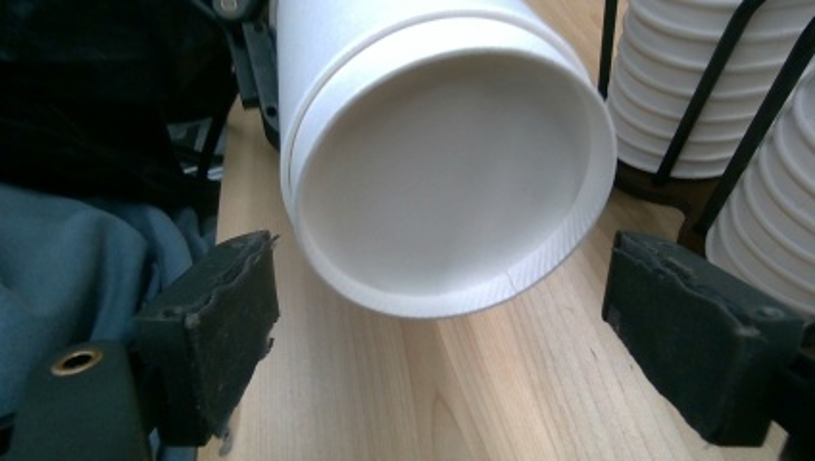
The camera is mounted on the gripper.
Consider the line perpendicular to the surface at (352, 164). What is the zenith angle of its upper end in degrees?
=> 85
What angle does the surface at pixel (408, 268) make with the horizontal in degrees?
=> 64
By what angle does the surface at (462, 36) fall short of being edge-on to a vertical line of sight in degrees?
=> 79
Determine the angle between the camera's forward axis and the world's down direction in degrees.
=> 38
